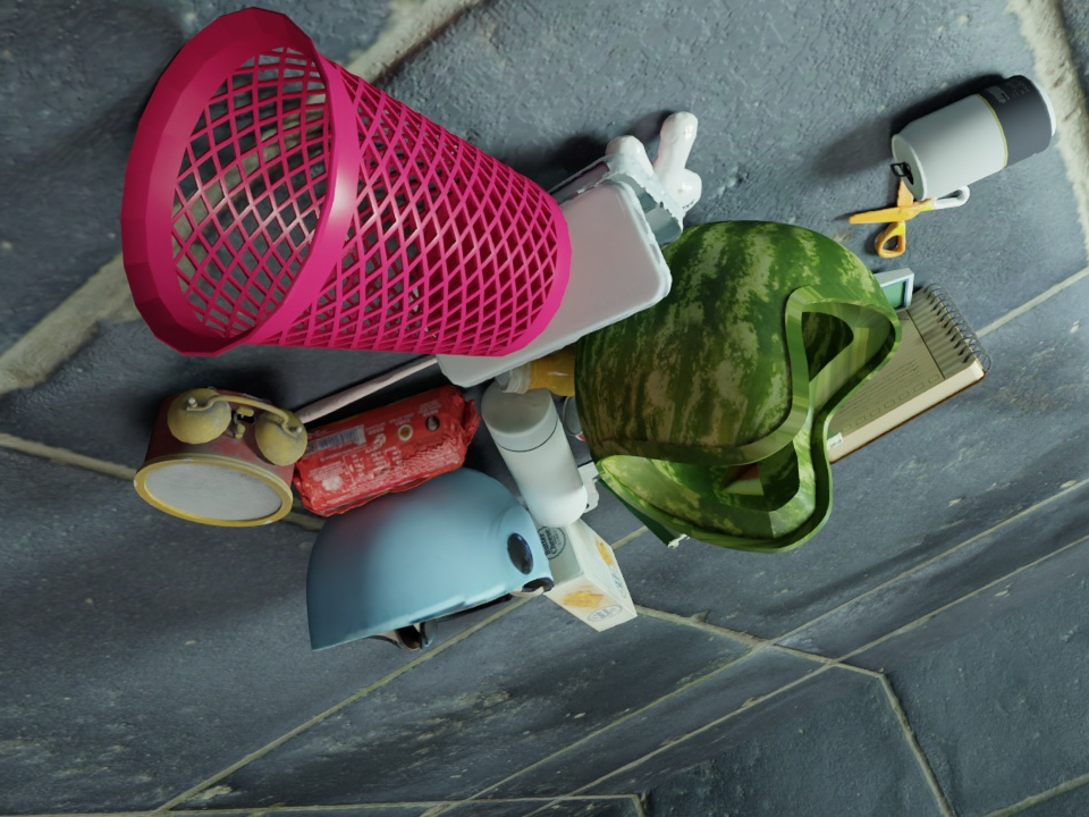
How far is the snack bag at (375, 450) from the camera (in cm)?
91.7
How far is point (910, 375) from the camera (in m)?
0.991
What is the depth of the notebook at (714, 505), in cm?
100.6
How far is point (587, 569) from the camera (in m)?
1.236
